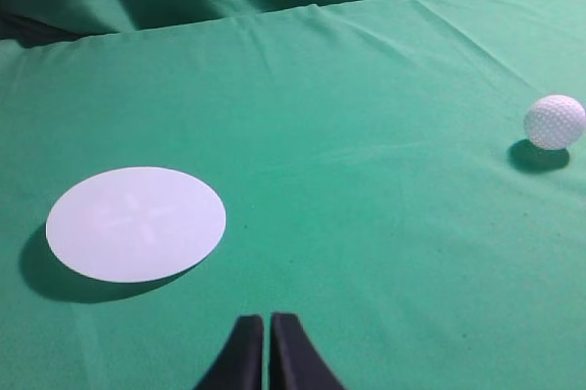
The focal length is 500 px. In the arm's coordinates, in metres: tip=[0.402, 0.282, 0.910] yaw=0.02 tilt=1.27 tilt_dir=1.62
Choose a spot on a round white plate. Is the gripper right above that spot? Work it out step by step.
Round white plate: pixel (142, 223)
Going straight down, the gripper lands: below the picture
Offset right in the picture ≈ -0.092 m
Offset up in the picture ≈ 0.190 m
Picture right, in the arm's axes = (cos(yaw), sin(yaw)) = (cos(0.02), sin(0.02)) = (1.000, 0.020)
Picture up, in the arm's axes = (-sin(yaw), cos(yaw)) = (-0.020, 1.000)
Move = offset right × picture right + offset up × picture up = -0.092 × (1.000, 0.020) + 0.190 × (-0.020, 1.000) = (-0.096, 0.188) m
Target = tip + move = (0.402, 0.282) + (-0.096, 0.188) = (0.306, 0.470) m
Length of the move = √((-0.096)² + 0.188²) = 0.211 m
Lined up (within 0.02 m)? 0.211 ≥ 0.02, so no
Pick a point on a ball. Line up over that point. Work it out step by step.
Ball: pixel (555, 120)
Going straight down, the gripper lands: below the picture
Offset right in the picture ≈ 0.199 m
Offset up in the picture ≈ 0.253 m
Picture right, in the arm's axes = (cos(yaw), sin(yaw)) = (cos(0.02), sin(0.02)) = (1.000, 0.020)
Picture up, in the arm's axes = (-sin(yaw), cos(yaw)) = (-0.020, 1.000)
Move = offset right × picture right + offset up × picture up = 0.199 × (1.000, 0.020) + 0.253 × (-0.020, 1.000) = (0.194, 0.257) m
Target = tip + move = (0.402, 0.282) + (0.194, 0.257) = (0.596, 0.539) m
Length of the move = √(0.194² + 0.257²) = 0.322 m
Lined up before the move (within 0.02 m)? 0.322 ≥ 0.02, so no
